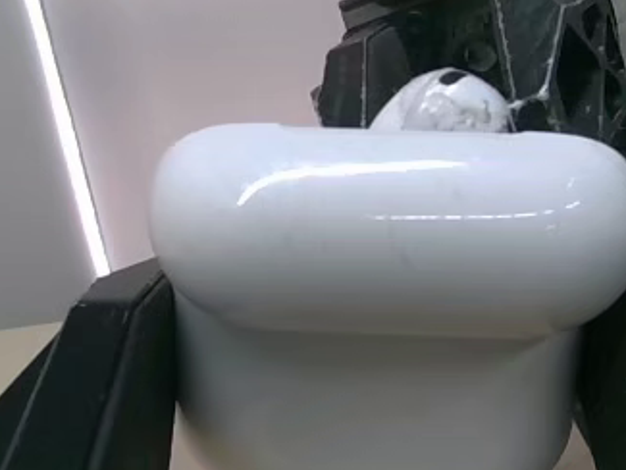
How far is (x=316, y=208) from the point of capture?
75 millimetres

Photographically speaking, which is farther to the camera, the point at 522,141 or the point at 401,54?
the point at 401,54

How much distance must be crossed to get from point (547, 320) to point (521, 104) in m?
0.045

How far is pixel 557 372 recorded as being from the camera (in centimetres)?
8.8

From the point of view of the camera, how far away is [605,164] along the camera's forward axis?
0.257 ft

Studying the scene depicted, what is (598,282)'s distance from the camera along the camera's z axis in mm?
76

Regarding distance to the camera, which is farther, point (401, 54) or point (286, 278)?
point (401, 54)

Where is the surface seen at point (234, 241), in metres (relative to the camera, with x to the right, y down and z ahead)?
(-0.008, 0.001, 0.074)

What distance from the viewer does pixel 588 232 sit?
0.245ft

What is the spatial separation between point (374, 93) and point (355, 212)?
7.3 centimetres

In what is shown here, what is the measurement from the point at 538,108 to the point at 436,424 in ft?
0.169

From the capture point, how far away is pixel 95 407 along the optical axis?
68mm

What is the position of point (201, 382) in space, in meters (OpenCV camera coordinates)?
(-0.013, 0.018, 0.091)

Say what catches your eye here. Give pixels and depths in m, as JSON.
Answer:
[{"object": "open white case", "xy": [395, 307], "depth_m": 0.078}]

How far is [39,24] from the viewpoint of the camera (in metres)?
1.024

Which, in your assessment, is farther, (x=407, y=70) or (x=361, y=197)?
(x=407, y=70)

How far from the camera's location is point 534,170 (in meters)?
0.077
